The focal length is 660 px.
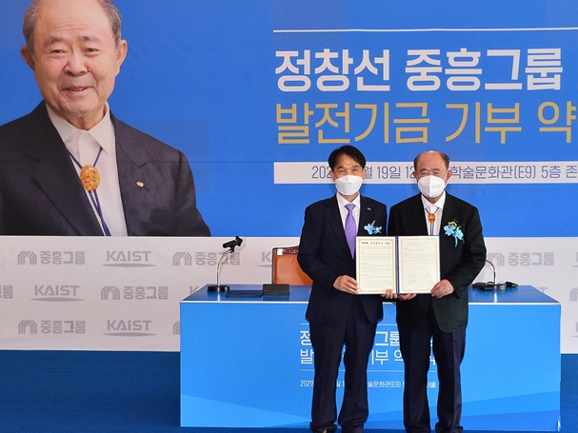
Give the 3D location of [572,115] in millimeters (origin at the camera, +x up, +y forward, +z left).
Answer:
(826, 5322, -2320)

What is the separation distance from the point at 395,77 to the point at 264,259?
1887 millimetres

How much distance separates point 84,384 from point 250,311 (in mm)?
1588

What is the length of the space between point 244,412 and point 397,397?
2.78 ft

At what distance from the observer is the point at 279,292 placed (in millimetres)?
3836

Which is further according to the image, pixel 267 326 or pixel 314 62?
pixel 314 62

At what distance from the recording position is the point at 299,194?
5.61m

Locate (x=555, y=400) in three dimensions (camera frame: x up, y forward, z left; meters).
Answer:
(-0.98, 3.46, -1.43)

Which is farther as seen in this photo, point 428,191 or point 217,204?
point 217,204

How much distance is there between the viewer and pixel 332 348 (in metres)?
3.19

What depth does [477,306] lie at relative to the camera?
353cm

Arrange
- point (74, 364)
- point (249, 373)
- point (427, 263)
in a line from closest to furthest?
point (427, 263), point (249, 373), point (74, 364)

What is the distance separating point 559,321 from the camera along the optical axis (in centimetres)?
345

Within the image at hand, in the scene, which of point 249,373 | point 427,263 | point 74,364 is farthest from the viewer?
point 74,364

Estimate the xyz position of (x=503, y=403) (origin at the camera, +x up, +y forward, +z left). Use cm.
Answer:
(-101, 351, -116)

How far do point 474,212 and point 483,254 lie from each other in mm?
206

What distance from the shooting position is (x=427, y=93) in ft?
17.9

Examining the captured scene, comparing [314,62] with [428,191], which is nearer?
[428,191]

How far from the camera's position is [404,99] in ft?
17.9

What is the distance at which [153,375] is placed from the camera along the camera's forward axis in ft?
15.7

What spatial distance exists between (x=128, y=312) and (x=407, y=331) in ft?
10.6

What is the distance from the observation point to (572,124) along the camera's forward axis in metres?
5.32

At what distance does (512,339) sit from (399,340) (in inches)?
26.1
